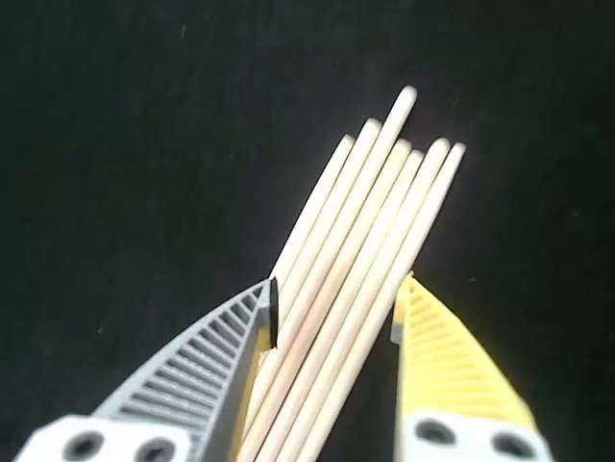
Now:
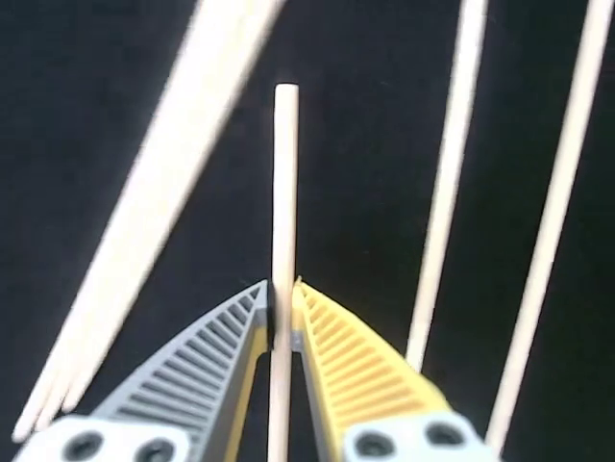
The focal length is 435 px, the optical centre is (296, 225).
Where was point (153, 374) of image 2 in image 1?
on the gripper
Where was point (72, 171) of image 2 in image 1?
hidden
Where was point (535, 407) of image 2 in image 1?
out of view
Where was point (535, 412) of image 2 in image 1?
out of view
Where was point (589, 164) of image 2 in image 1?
out of view
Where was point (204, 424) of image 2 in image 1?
on the gripper
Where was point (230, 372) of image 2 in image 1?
on the gripper
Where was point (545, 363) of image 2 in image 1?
out of view
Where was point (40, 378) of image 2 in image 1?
out of view
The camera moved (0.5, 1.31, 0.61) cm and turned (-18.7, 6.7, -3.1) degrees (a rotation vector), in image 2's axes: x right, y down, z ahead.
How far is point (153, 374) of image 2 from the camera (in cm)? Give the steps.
Same point in image 1: it moves with the camera, so can't triangulate
Depth ≈ 9.1 cm
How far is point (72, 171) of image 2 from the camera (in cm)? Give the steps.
Same point in image 1: hidden, so can't triangulate
Depth ≈ 13.7 cm
